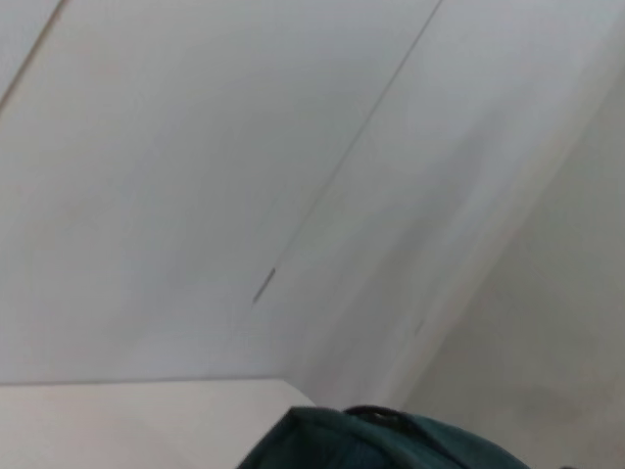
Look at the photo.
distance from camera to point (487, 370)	1625 mm
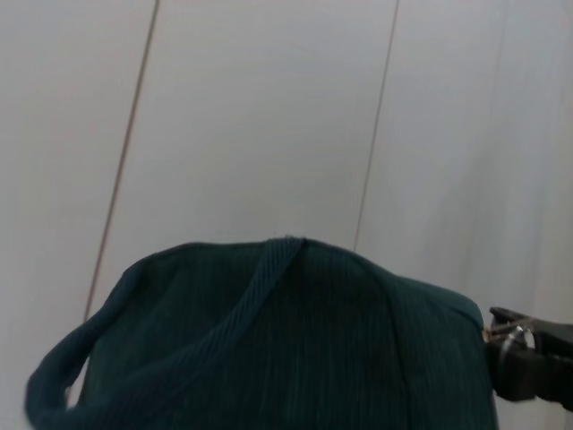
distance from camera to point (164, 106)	529 mm
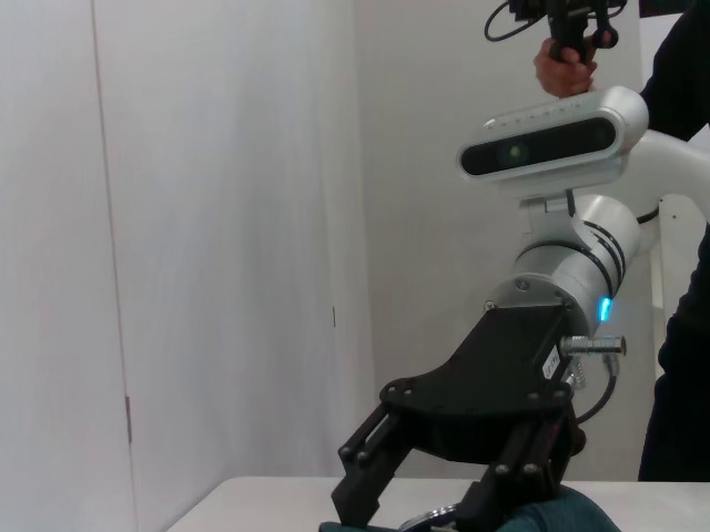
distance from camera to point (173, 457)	688 mm
